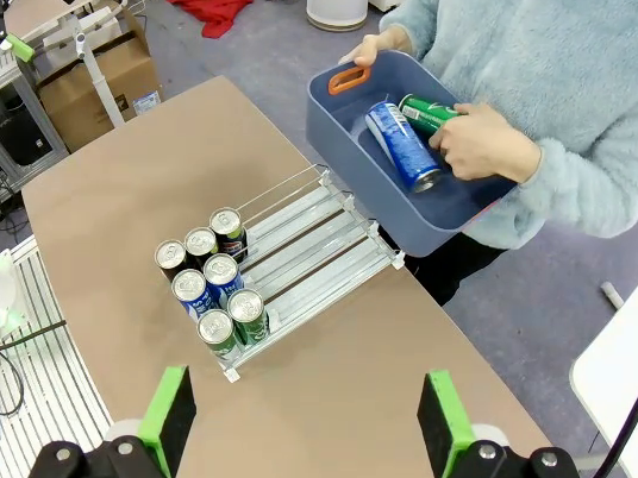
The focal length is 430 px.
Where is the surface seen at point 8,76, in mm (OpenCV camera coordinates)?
(-1242, -681, 1321)

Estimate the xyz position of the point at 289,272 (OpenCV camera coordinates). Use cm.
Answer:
(-5.3, 6.1, 77.3)

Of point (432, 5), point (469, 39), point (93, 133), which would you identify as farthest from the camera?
point (93, 133)

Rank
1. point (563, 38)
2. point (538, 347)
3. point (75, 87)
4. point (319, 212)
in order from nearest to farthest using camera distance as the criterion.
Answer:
point (563, 38) → point (319, 212) → point (538, 347) → point (75, 87)

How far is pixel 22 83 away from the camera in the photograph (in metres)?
1.414

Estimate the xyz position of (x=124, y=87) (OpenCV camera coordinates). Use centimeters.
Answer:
(-96.0, -77.0, 189.5)

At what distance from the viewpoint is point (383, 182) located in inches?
20.97

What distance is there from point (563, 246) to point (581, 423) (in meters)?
0.855

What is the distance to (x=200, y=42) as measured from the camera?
97.13 inches

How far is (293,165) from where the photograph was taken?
90.2cm

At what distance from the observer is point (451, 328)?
73.2 cm

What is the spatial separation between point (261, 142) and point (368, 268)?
1.246ft

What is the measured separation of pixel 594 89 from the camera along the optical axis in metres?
0.453

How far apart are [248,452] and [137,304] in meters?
0.337

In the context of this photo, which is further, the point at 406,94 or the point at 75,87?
the point at 75,87

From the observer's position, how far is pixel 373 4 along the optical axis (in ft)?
8.489

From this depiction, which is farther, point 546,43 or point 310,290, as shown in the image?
point 310,290

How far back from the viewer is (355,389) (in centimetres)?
67.7

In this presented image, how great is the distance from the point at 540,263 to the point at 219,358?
1689mm

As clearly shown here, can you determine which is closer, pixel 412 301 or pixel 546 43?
pixel 546 43

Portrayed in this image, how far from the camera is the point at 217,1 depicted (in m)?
2.583

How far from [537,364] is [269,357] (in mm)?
1416

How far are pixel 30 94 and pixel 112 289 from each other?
4.387 ft
